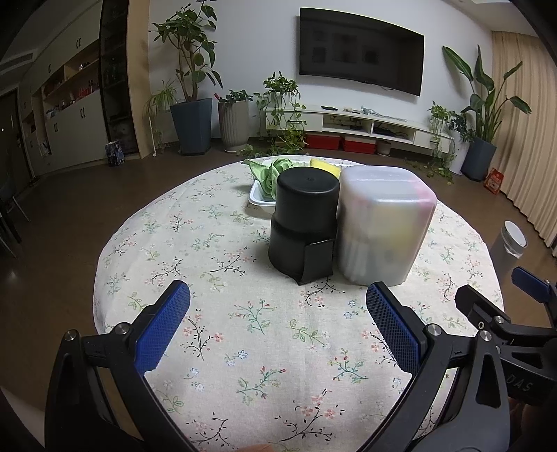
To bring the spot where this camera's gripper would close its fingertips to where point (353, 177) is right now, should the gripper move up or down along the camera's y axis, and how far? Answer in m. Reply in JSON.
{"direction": "up", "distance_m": 0.083}

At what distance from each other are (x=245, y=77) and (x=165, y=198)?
74.73 inches

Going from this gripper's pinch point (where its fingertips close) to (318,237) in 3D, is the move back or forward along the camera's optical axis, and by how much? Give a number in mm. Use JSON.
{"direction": "forward", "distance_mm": 95}

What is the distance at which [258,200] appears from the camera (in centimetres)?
36.3

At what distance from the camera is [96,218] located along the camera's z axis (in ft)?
3.743

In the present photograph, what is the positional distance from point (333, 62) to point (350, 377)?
2.262 m

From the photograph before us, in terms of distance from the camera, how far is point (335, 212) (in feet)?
0.738

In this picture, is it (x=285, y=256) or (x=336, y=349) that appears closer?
(x=336, y=349)

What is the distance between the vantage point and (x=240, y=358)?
6.86 inches

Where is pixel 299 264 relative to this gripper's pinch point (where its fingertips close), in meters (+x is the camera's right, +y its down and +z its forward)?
(0.027, 0.013, 0.110)

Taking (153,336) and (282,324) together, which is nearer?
(153,336)

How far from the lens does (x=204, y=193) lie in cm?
41.9

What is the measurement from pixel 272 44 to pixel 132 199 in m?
1.855

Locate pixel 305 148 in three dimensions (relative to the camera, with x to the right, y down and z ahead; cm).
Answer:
(28.0, -71.4, 197.8)

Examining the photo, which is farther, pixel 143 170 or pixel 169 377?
pixel 143 170

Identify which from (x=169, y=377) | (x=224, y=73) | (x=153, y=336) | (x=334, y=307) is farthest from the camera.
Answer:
(x=224, y=73)

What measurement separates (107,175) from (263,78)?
190.0cm

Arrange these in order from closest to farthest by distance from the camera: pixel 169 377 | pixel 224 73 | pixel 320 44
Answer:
1. pixel 169 377
2. pixel 320 44
3. pixel 224 73

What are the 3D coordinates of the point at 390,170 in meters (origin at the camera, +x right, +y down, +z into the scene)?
(0.137, -0.062, 0.229)

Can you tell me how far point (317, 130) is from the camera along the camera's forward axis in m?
1.784

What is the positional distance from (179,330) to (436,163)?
2.673 meters

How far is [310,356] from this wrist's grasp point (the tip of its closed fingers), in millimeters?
111

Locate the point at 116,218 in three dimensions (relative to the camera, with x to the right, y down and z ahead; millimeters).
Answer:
(-1066, -22, 1145)

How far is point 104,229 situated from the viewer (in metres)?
1.052

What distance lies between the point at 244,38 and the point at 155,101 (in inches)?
42.71

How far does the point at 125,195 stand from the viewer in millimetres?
1376

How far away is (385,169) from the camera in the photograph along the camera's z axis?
234mm
